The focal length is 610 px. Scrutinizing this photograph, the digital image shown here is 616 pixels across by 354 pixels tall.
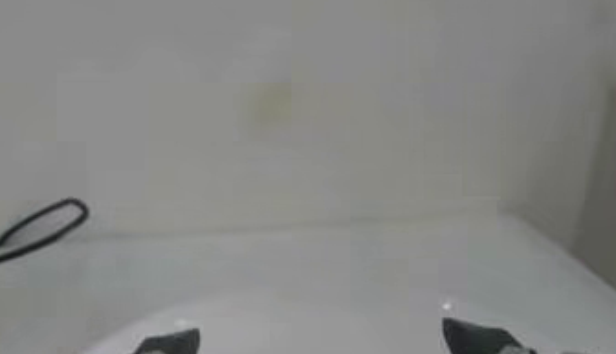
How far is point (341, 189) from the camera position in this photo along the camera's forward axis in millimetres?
691

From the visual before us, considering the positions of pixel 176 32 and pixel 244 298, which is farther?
pixel 176 32

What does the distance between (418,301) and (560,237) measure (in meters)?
0.348

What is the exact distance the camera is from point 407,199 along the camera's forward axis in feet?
2.294

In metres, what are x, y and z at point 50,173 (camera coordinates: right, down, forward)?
(-0.287, -0.004, 0.667)

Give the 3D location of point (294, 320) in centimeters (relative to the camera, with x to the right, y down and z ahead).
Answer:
(-1.0, 10.5, 44.2)

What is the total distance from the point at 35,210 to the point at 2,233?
4.9 cm

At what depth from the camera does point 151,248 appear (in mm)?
647

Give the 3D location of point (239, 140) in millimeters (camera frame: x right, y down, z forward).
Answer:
(-76, -40, 671)

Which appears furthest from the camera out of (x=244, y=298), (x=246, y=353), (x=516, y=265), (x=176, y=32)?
(x=176, y=32)

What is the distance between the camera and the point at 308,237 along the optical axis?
65.5cm

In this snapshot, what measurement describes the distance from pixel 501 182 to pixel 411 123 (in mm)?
129

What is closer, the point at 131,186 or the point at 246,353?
the point at 246,353

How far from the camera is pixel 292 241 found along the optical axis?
2.134 feet

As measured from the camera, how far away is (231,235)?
673mm

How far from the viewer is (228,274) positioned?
0.570 m

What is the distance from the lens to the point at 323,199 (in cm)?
69.2

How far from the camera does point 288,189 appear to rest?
68.7 centimetres

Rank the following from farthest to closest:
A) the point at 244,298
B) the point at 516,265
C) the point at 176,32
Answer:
the point at 176,32 > the point at 516,265 > the point at 244,298

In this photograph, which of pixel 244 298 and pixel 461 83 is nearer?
pixel 244 298

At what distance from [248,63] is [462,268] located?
307 mm

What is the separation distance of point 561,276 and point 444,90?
0.242m

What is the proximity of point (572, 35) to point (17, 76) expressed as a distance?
1.987ft
